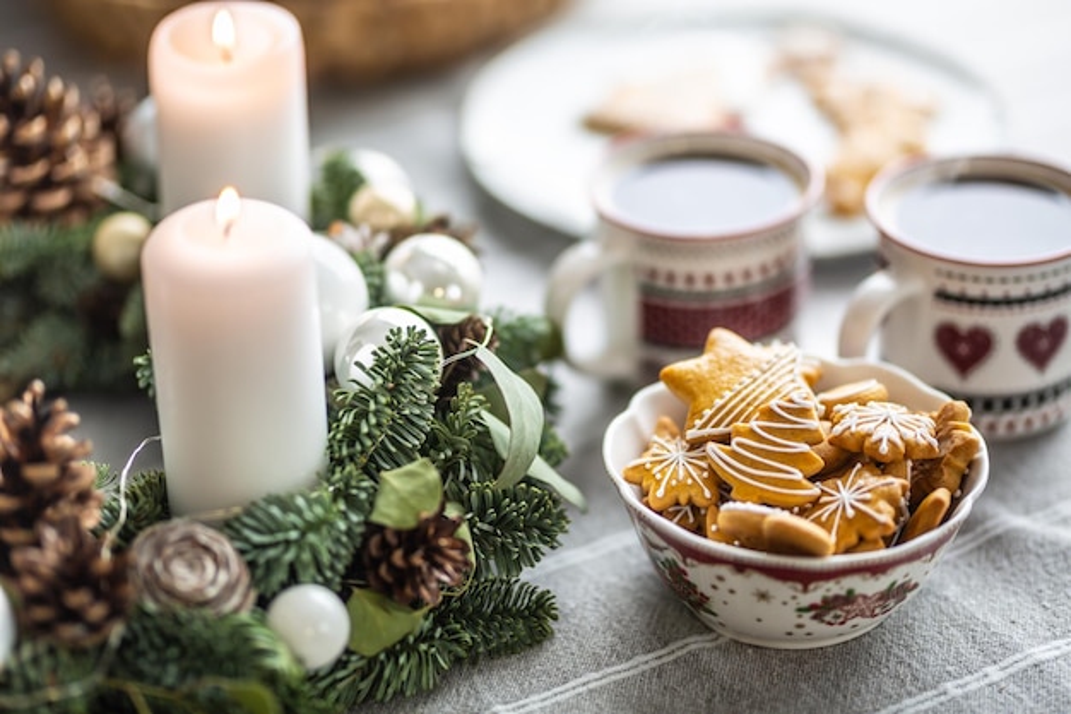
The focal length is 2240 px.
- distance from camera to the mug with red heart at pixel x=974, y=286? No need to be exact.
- 0.89 metres.
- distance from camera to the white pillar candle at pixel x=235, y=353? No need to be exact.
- 0.74 metres.
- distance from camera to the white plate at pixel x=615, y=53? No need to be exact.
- 1.24 metres.
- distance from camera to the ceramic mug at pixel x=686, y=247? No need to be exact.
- 0.93 metres.
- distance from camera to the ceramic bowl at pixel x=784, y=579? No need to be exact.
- 0.77 metres.
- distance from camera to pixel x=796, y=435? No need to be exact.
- 0.79 metres.
